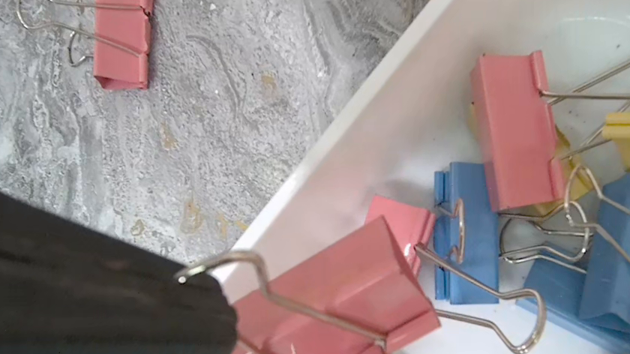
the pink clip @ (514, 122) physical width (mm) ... 28
